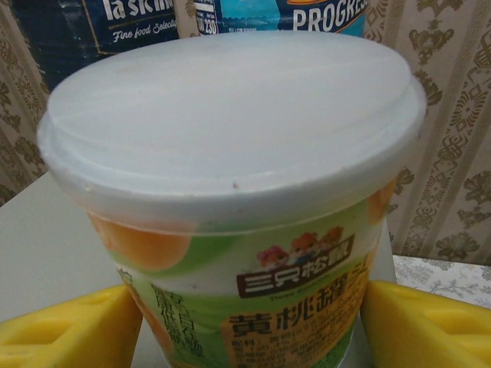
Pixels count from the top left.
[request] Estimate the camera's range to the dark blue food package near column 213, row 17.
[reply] The z-distance from the camera to the dark blue food package near column 213, row 17 is 126mm.
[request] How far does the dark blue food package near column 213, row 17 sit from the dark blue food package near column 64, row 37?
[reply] The real-world distance between the dark blue food package near column 64, row 37 and the dark blue food package near column 213, row 17 is approximately 65mm.
